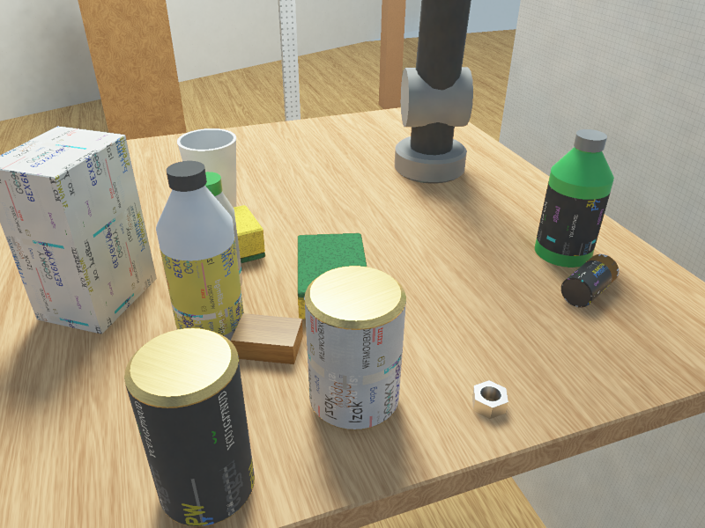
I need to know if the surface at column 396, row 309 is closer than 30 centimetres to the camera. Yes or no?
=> no
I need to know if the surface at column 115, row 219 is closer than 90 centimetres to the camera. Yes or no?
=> yes
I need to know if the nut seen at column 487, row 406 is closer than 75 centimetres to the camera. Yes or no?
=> yes
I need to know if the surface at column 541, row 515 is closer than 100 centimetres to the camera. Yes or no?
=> no
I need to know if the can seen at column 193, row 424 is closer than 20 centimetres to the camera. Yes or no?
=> no
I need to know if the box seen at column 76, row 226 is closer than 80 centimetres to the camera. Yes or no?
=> yes
